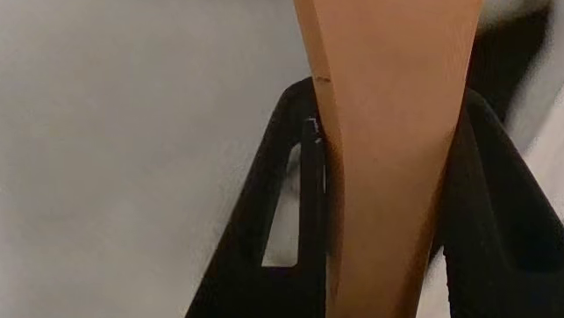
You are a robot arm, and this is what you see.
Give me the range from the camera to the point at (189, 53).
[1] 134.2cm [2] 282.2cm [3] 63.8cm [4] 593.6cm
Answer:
[3]
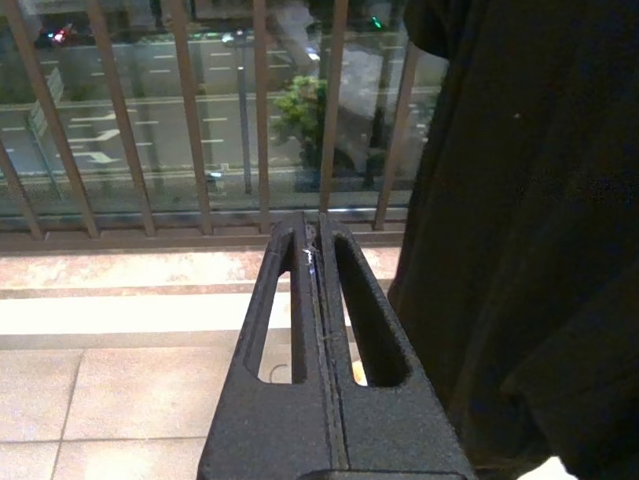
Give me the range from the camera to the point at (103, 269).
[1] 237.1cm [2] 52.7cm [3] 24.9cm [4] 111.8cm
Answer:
[4]
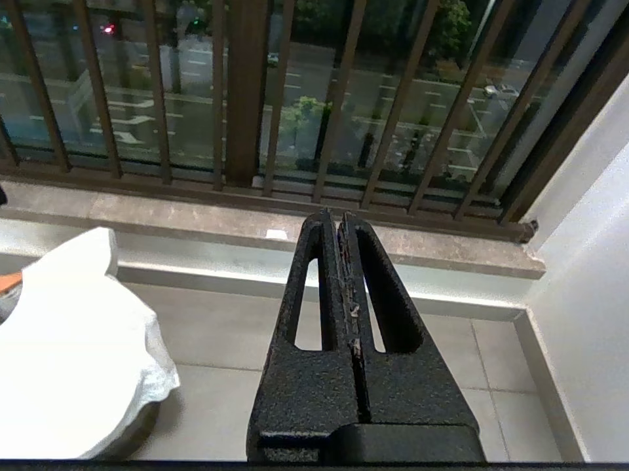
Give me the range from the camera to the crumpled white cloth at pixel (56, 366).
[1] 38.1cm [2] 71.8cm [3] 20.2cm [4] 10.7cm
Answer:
[2]
